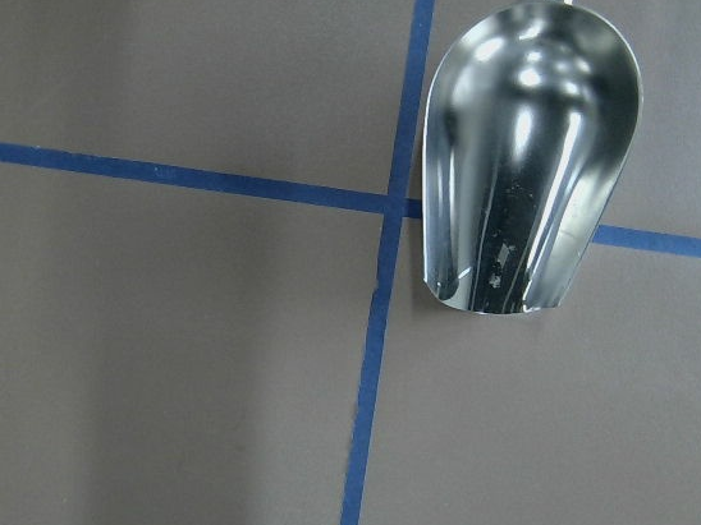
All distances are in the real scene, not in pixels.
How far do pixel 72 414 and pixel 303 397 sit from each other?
4.84 inches

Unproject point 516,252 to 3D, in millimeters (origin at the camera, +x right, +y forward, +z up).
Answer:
(80, 288, 5)

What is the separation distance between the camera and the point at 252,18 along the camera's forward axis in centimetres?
30.6

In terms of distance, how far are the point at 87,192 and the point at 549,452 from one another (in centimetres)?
28.0

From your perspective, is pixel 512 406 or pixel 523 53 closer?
pixel 523 53

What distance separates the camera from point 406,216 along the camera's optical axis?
31.1 centimetres

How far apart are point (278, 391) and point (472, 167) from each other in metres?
0.151

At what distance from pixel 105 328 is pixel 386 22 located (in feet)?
0.712

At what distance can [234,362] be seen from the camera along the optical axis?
1.015 ft

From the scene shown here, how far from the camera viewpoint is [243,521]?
1.019 ft

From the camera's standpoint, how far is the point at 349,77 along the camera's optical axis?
309 millimetres

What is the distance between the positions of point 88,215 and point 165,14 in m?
0.111

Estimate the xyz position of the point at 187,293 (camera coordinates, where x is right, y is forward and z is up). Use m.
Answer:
(-0.086, 0.308, -0.016)

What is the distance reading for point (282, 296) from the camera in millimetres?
310

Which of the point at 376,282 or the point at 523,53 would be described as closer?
the point at 523,53

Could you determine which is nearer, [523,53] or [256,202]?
[523,53]

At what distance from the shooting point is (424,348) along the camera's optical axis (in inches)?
12.34

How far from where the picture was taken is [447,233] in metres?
0.291

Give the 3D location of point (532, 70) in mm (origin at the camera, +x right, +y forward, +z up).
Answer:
(84, 277, 88)

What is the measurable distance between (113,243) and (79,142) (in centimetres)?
5.5

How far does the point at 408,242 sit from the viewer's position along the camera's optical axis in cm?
31.2
